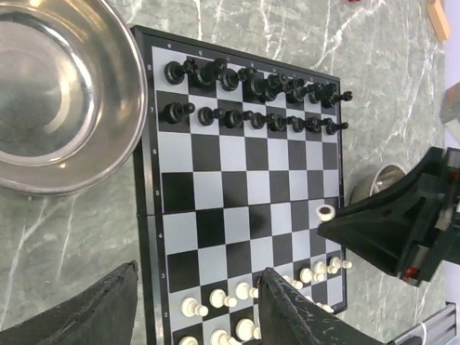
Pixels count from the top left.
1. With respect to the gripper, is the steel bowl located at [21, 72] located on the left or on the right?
left
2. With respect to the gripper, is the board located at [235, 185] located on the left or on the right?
right
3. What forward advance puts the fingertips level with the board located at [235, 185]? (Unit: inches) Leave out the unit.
7.1
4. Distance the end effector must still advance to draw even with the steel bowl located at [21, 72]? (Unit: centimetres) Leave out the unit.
15.7
